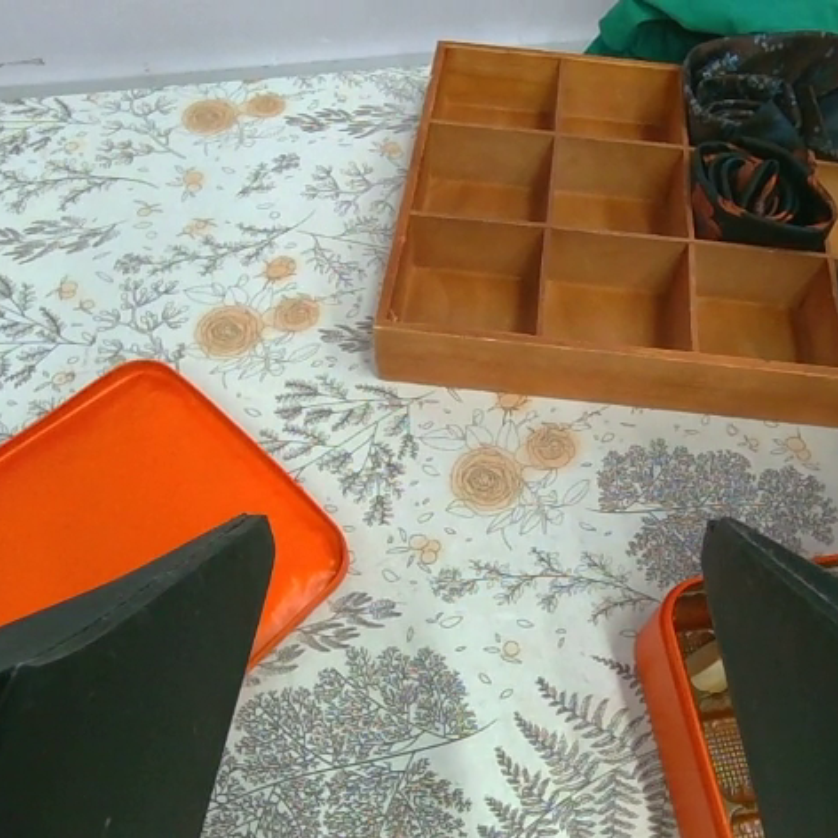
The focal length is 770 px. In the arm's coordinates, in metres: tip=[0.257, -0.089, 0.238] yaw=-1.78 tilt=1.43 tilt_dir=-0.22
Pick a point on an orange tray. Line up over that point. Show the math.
Orange tray: at (132, 469)
Spot straight below the gripper: (472, 746)
Gap right in the image ≈ -0.183 m
Gap up in the image ≈ 0.135 m
Image right, in the arm's axes = (cos(yaw), sin(yaw)) = (cos(-1.78), sin(-1.78)) = (-0.208, -0.978)
Image up, in the arm's axes = (-sin(yaw), cos(yaw)) = (0.978, -0.208)
Move = gap right × image right + gap up × image up = -0.183 × (-0.208, -0.978) + 0.135 × (0.978, -0.208) = (0.170, 0.151) m
New position = tip + move = (0.257, -0.089) + (0.170, 0.151) = (0.427, 0.062) m
Distance to move = √(0.170² + 0.151²) = 0.227 m
Lined up already (within 0.02 m)? 0.227 ≥ 0.02, so no
